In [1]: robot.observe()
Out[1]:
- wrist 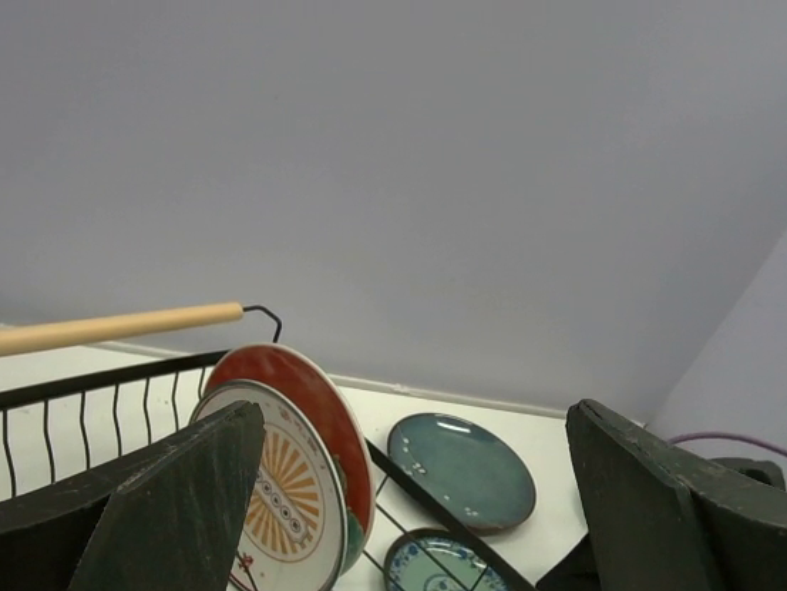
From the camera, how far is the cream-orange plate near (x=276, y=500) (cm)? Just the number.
47.0
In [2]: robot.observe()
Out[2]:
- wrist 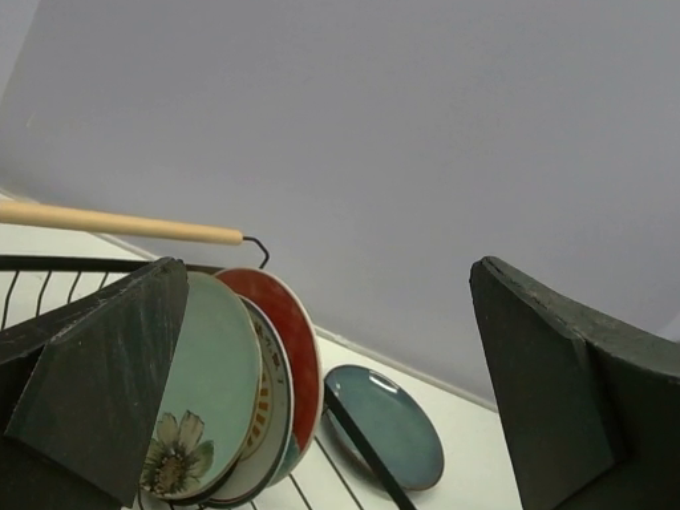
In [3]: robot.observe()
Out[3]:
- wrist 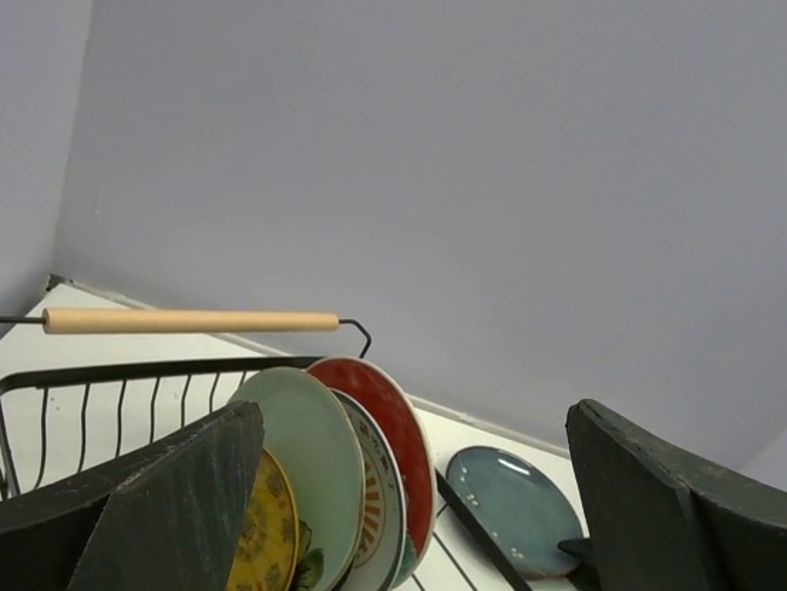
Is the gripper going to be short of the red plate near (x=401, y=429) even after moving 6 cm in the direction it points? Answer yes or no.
Yes
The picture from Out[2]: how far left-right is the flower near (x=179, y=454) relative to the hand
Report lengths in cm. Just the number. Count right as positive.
-14.2
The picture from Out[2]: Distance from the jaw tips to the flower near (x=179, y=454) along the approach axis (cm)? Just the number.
3.7
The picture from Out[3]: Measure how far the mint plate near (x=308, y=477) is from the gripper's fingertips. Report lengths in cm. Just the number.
32.7
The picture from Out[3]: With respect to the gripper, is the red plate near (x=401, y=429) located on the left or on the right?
left
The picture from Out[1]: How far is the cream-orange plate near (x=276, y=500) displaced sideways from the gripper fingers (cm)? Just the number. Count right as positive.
-12.9
